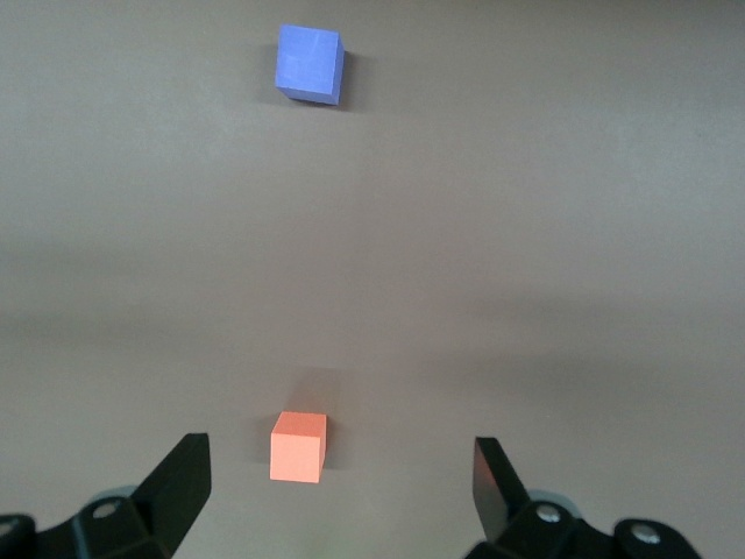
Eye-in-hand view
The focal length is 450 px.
What vertical offset, in the gripper frame, lies between the blue block at (309,52) and the gripper's approach axis?
a. down by 25.5 cm
b. up by 25.5 cm
=> b.
Along the approach vector, what's the offset from the TCP to the blue block at (309,52)?
a. 14.2 cm
b. 21.3 cm
c. 32.0 cm
=> c.
The blue block at (309,52) right of the gripper?
a. Yes
b. No
=> b.
